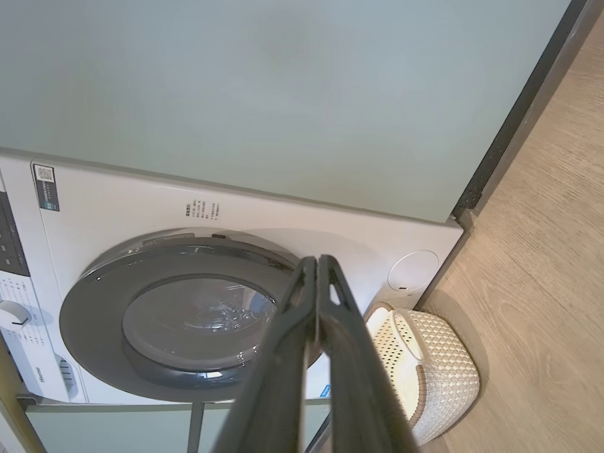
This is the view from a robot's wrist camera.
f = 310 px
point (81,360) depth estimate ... 0.563 meters
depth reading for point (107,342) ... 0.570 meters
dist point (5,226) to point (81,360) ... 0.274 meters
